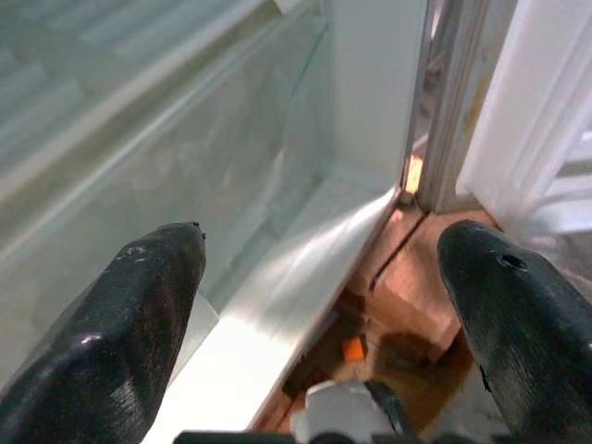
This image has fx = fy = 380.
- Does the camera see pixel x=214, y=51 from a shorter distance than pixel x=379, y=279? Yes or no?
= Yes.
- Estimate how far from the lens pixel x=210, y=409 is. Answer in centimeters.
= 34.3
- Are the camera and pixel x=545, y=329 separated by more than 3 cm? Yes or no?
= Yes.
